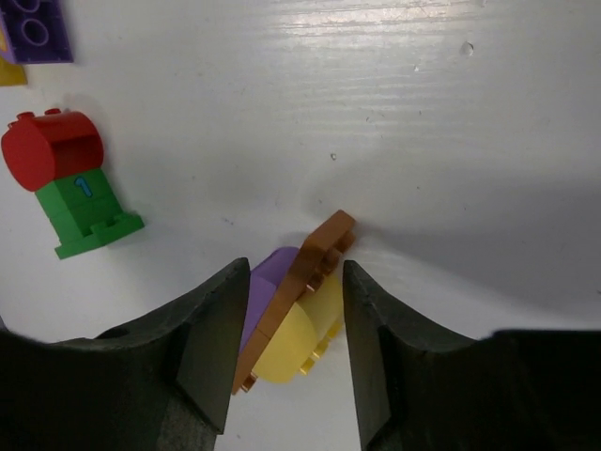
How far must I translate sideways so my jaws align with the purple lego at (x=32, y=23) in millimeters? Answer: 144 to the left
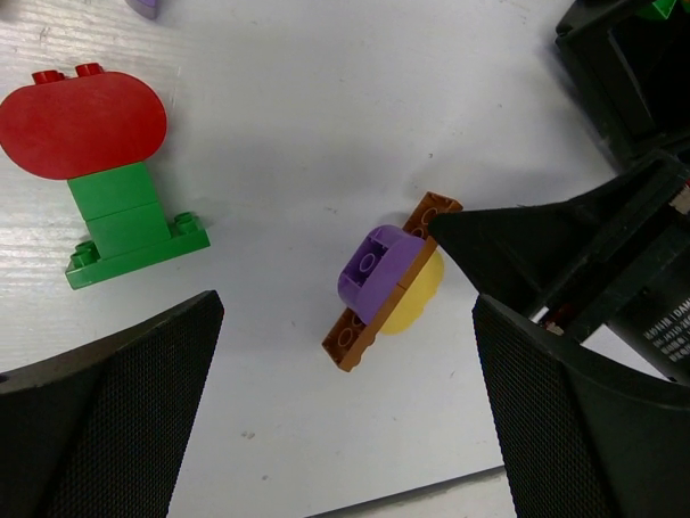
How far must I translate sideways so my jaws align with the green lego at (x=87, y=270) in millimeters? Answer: 119 to the left
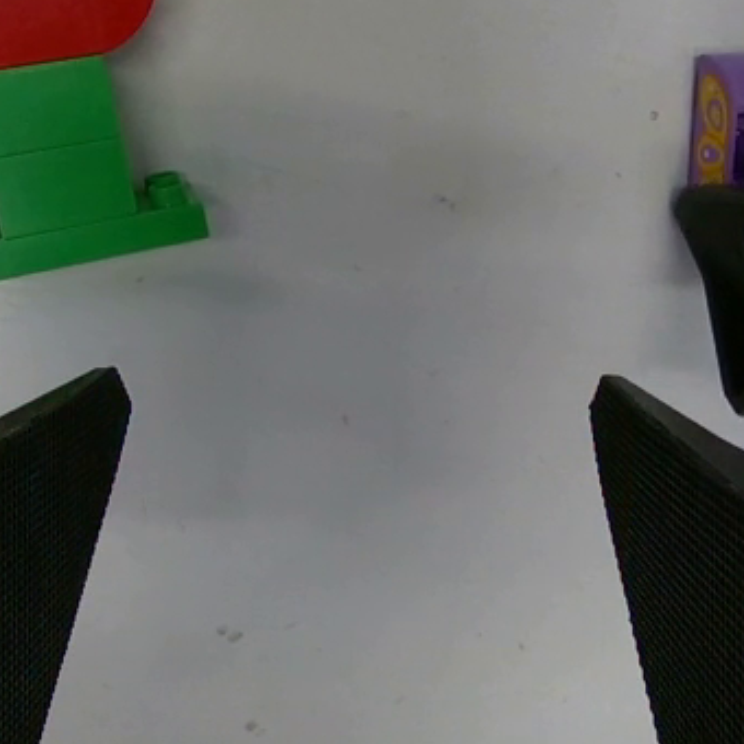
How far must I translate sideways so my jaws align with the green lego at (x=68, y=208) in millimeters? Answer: 71 to the left
